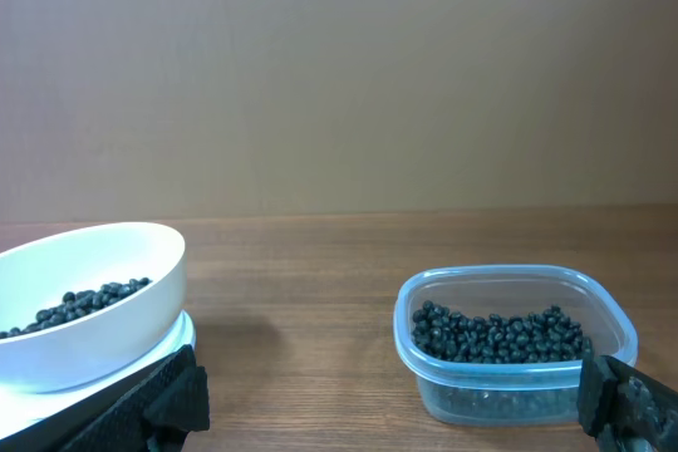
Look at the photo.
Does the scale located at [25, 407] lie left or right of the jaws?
left
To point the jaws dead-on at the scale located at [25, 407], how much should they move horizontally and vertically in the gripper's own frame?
left: 24.9 cm / down: 15.3 cm
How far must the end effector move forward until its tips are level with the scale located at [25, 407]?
around 12.3 cm
